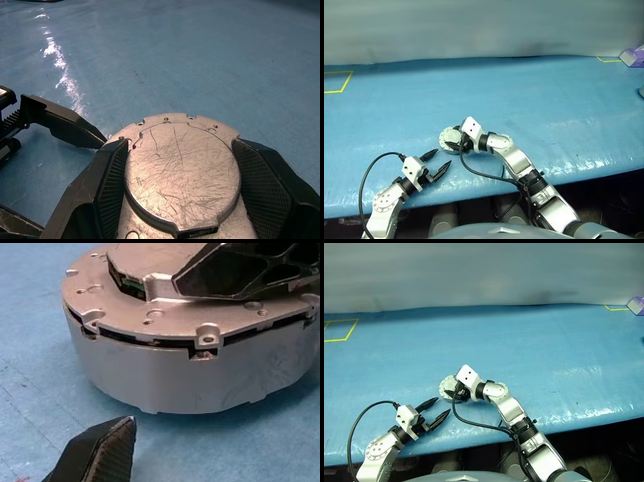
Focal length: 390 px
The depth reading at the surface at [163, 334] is 10 centimetres.
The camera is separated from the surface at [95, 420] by 14 centimetres.
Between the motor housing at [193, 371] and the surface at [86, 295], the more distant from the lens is the surface at [86, 295].
